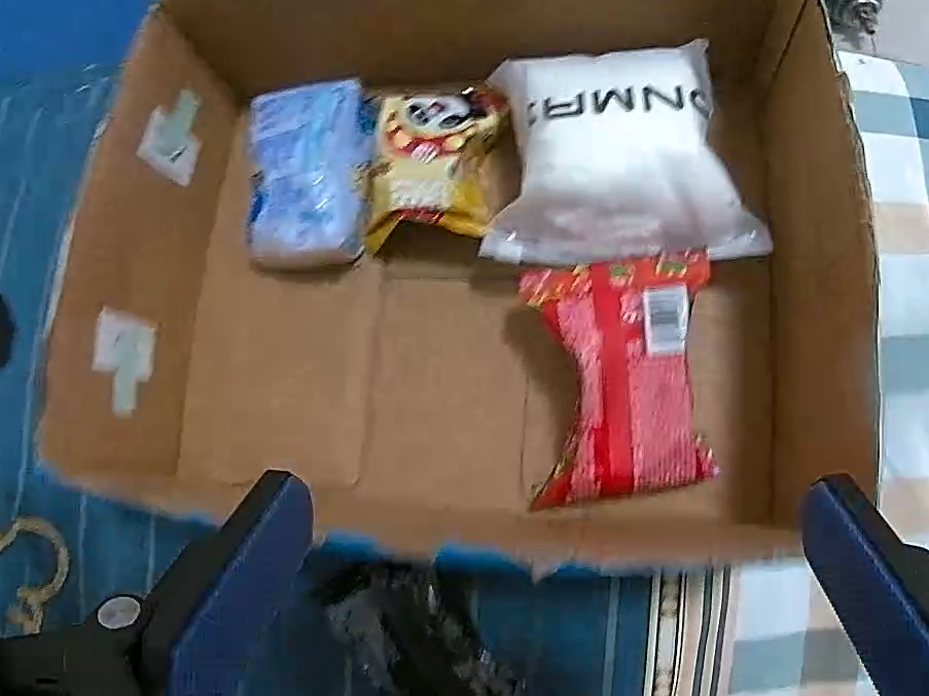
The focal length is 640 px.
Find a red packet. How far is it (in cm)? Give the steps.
Pixel: (628, 375)
Opposite edges: (614, 264), (627, 496)
Size in pixels = √((627 − 614)² + (496 − 264)²) = 232 px
True size ≈ 10.1 cm
Depth = focal length × true size / size in pixels = 640 × 10.1 / 232 = 27.9 cm
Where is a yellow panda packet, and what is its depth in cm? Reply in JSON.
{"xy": [432, 159], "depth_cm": 29.8}
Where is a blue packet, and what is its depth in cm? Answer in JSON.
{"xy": [306, 175], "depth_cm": 29.7}
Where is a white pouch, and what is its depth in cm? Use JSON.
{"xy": [628, 149], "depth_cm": 26.4}
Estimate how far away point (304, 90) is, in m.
0.308
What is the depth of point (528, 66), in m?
0.293
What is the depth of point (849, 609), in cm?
8.5
